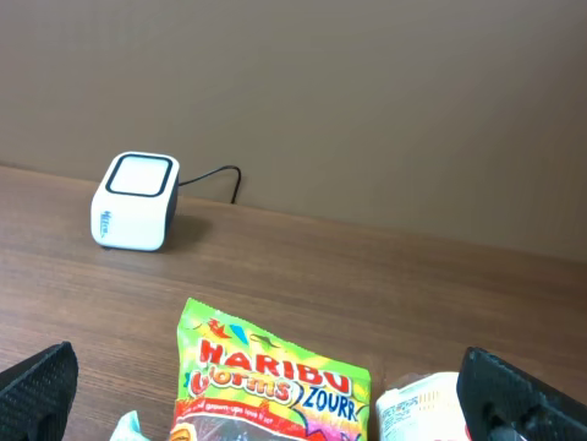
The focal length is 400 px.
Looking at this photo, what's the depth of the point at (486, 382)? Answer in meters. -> 0.086 meters
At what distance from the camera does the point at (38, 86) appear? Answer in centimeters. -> 59.4 centimeters
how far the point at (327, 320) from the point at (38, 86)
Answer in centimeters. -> 56.7 centimeters
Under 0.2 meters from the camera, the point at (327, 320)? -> No
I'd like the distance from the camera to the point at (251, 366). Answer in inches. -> 9.9 inches
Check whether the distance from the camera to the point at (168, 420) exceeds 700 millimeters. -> No
